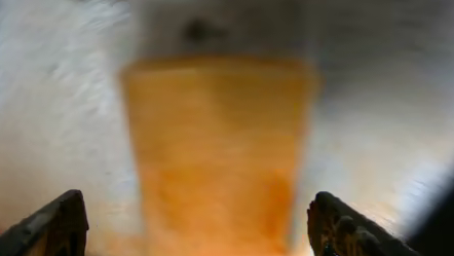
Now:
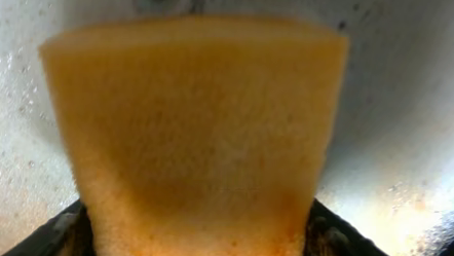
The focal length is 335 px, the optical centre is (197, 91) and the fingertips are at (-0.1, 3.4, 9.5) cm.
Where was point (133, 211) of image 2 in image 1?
[170, 187]
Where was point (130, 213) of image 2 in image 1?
[169, 188]
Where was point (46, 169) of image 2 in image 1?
[109, 155]
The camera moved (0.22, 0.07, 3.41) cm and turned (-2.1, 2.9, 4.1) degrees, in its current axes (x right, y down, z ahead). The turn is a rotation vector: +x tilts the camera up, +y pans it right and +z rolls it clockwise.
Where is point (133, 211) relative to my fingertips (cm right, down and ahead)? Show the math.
In image 1: (170, 187)
Lens distortion: small
Without the rotation = (170, 187) rotated by (2.1, -2.9, -4.1) degrees = (160, 177)
Disparity in y = 177 − 211 = -34 px
Pixels from centre = 177 − 91 = 86 px
Depth = (focal length × move down − pixels from centre × move ahead) / disparity = (335 × 0.07 − 86 × 3.41) / (-34) = (23.45 − 293.26) / (-34) = -269.81 / (-34) = 7.9 cm
Right of the camera = (x − centre x) × depth / focal length = (133 − 197) × 7.9 / 335 = -1.5 cm
Down from the camera = (y − centre y) × depth / focal length = (211 − 91) × 7.9 / 335 = 2.8 cm
Offset = (right, down, depth) − fingertips = (-1.5, 2.8, 7.9) − (-0.1, 3.4, 9.5) = (-1.4, -0.6, -1.6) cm
Is that point where the fingertips would close? maybe
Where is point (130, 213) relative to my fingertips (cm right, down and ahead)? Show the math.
In image 1: (169, 188)
Lens distortion: small
Without the rotation = (169, 188) rotated by (2.1, -2.9, -4.1) degrees = (159, 178)
Disparity in y = 178 − 213 = -35 px
Pixels from centre = 178 − 91 = 87 px
Depth = (focal length × move down − pixels from centre × move ahead) / disparity = (335 × 0.07 − 87 × 3.41) / (-35) = (23.45 − 296.67) / (-35) = -273.22 / (-35) = 7.8 cm
Right of the camera = (x − centre x) × depth / focal length = (130 − 197) × 7.8 / 335 = -1.6 cm
Down from the camera = (y − centre y) × depth / focal length = (213 − 91) × 7.8 / 335 = 2.8 cm
Offset = (right, down, depth) − fingertips = (-1.6, 2.8, 7.8) − (-0.1, 3.4, 9.5) = (-1.5, -0.6, -1.7) cm
Is that point where the fingertips would close? maybe
